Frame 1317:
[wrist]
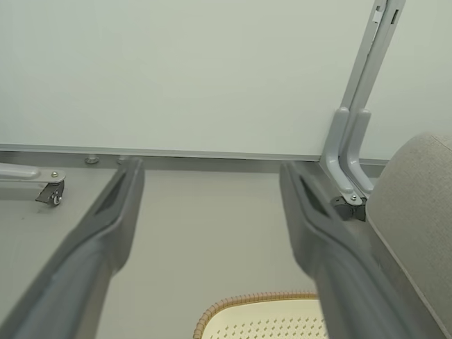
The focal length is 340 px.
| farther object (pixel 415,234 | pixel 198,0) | pixel 198,0 |
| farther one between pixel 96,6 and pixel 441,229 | pixel 96,6 |
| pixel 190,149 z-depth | 920 mm |
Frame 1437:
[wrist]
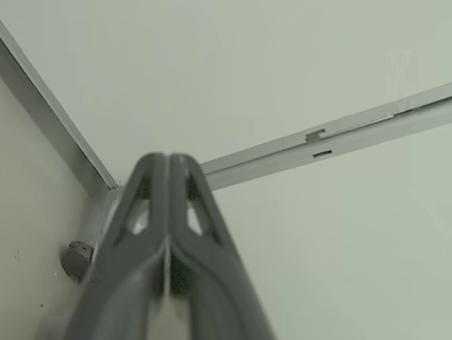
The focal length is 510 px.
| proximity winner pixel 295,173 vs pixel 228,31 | pixel 228,31 |
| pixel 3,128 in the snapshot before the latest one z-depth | 787 mm |
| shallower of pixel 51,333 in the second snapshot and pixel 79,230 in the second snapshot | pixel 51,333 in the second snapshot |
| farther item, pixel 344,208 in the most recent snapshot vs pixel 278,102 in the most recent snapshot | pixel 344,208 in the most recent snapshot |
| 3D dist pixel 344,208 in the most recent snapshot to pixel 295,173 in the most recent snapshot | 138 mm |
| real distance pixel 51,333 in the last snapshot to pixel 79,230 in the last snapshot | 213 mm |
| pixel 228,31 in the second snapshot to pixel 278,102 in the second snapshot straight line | 163 mm |
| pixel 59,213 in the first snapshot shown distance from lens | 757 mm |
